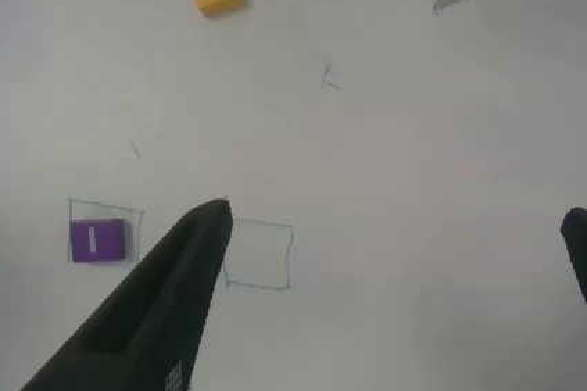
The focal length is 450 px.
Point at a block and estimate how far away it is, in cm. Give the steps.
Pixel: (95, 235)
Edge pixels: (71, 242), (124, 240)
Size in the image = sqrt((124 - 71)^2 + (242 - 240)^2) = 53 px
Actual size ≈ 3.5 cm
Distance = focal length * actual size / size in the image = 450 * 3.5 / 53 = 29.7 cm
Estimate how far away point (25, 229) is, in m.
0.320
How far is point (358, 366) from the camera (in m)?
0.343
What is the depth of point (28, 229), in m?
0.320
